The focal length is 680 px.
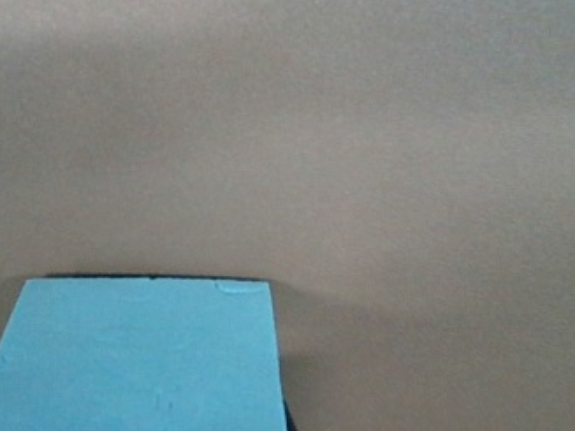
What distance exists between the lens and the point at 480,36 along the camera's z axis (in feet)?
0.51

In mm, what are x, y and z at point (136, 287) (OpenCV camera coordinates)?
(-36, 17, 160)

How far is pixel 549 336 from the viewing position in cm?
18.4

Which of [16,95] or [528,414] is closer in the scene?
[16,95]

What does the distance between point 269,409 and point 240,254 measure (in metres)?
0.05

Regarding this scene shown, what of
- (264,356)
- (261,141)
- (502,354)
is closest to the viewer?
(264,356)

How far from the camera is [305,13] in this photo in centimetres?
15.0

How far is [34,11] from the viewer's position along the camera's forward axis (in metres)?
0.15

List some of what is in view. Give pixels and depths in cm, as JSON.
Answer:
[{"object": "light blue block", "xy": [129, 409], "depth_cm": 12.1}]

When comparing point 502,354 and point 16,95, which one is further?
point 502,354

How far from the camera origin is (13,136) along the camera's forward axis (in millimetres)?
156

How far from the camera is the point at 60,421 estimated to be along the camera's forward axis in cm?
11.6

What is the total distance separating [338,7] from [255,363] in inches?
3.07

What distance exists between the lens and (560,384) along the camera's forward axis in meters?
0.19

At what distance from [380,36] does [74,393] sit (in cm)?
9.9

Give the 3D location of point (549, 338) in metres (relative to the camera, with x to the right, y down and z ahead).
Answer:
(0.065, 0.031, 0.184)

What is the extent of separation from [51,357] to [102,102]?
59 millimetres

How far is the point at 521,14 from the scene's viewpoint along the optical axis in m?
0.15
